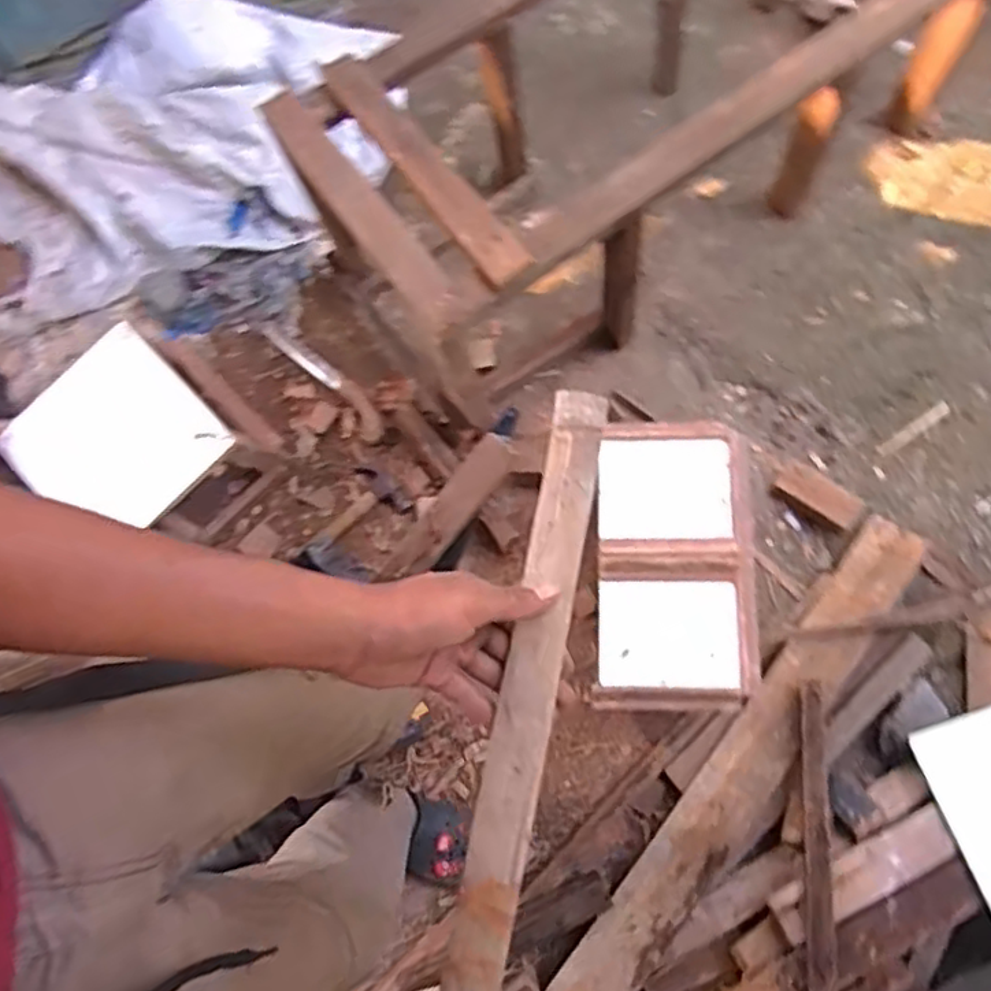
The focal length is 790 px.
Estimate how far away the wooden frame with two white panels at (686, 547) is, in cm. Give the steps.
Opposite edges: (677, 424), (677, 709)
Actual span ≈ 37.5 cm
Span in the image = 709 - 424 = 285 px
Distance = focal length × actual span / span in the image = 790 × 37.5 / 285 = 103.9 cm
